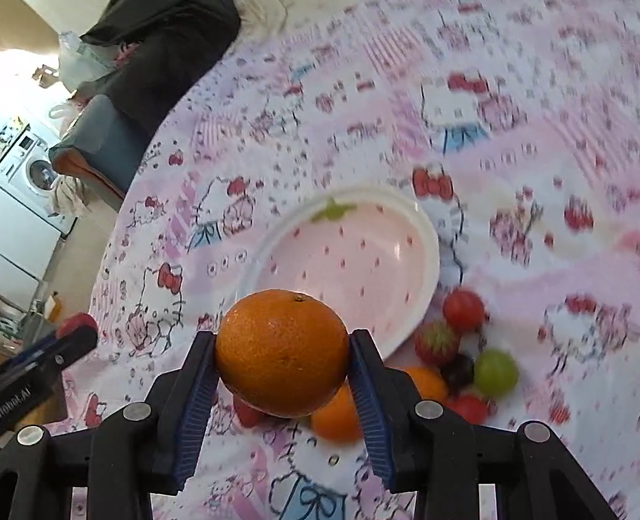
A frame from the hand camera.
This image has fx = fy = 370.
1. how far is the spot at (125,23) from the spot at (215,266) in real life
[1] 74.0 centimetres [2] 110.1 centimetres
2
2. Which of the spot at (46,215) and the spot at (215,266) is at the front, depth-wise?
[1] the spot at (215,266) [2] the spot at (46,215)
1
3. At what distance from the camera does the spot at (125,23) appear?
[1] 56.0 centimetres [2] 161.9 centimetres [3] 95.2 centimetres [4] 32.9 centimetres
3
